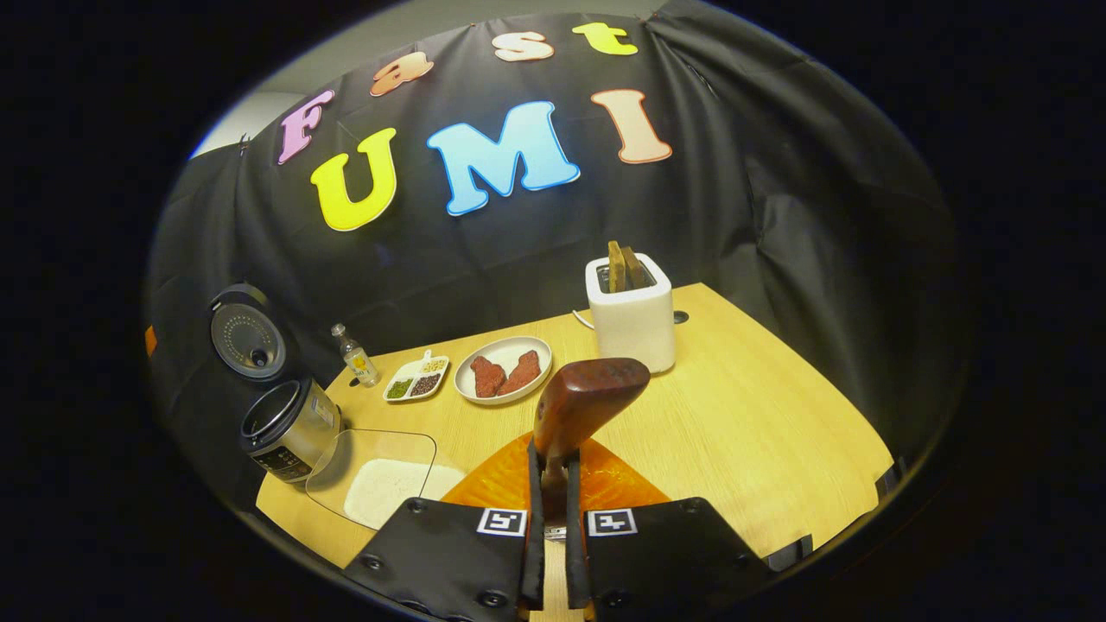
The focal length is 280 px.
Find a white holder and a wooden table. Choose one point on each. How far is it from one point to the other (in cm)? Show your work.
White holder: at (632, 316), depth ~ 36.3 cm
Wooden table: at (760, 432), depth ~ 24.6 cm
Offset across the image ~ 22.4 cm
Depth offset = 36.3 - 24.6 = 11.7 cm
Straight-line distance = sqrt(offset across the image**2 + depth offset**2) = sqrt(22.4**2 + 11.7**2) = 25.3 cm
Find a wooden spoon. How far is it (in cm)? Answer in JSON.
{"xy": [584, 402], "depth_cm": 7.7}
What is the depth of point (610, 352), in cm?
40.3
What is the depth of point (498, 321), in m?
0.789
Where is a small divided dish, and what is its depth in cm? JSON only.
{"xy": [416, 384], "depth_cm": 53.4}
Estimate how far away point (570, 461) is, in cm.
10.0
